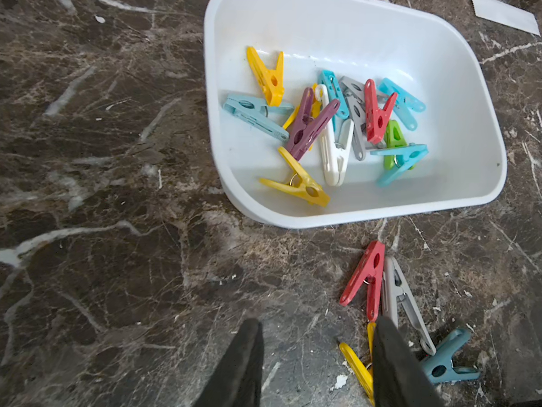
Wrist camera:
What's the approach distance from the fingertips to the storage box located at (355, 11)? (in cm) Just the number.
21.0

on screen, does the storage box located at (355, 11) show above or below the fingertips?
above

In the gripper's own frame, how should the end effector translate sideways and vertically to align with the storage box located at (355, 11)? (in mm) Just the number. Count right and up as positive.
[32, 81]

